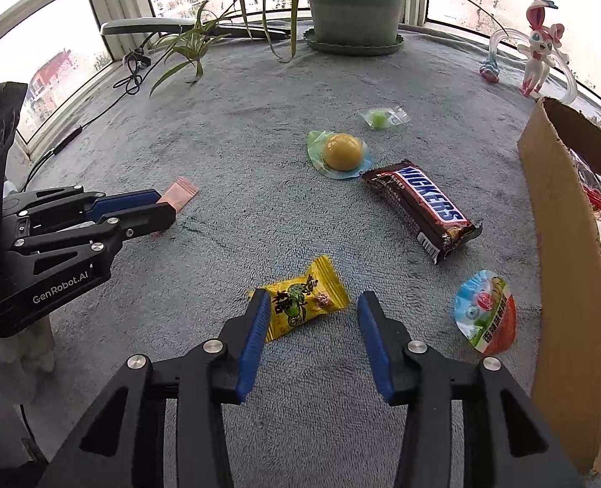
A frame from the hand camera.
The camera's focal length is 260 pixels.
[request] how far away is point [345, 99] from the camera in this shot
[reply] 0.216 m
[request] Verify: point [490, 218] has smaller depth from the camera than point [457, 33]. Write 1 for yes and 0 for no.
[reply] 1
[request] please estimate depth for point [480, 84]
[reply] 0.230 m
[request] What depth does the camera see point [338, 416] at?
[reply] 0.100 m
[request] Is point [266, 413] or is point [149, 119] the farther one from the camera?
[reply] point [149, 119]
